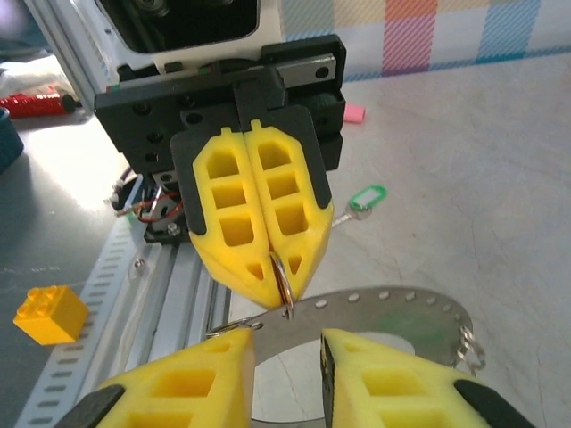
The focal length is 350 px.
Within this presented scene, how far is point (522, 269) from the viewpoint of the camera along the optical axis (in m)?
0.293

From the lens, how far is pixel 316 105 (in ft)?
0.518

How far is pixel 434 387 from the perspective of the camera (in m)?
0.061

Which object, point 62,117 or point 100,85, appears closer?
point 100,85

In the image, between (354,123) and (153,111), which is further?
(354,123)

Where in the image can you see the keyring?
(393,303)

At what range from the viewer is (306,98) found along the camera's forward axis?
0.523 ft

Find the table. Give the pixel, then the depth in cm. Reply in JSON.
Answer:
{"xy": [482, 178], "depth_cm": 38.4}

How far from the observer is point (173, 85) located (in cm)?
13.5

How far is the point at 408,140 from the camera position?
456 millimetres

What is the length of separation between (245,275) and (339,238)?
0.242m

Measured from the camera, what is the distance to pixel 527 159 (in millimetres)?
397

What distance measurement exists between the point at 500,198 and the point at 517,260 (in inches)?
3.29

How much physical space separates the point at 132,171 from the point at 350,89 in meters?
0.372

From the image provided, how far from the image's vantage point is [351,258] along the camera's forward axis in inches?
12.87

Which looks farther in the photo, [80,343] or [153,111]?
[80,343]

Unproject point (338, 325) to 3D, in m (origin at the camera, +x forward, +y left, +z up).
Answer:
(0.123, -0.020, -0.039)

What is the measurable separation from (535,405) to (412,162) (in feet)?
0.891

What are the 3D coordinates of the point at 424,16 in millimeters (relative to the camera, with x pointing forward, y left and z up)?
(599, -246, 343)
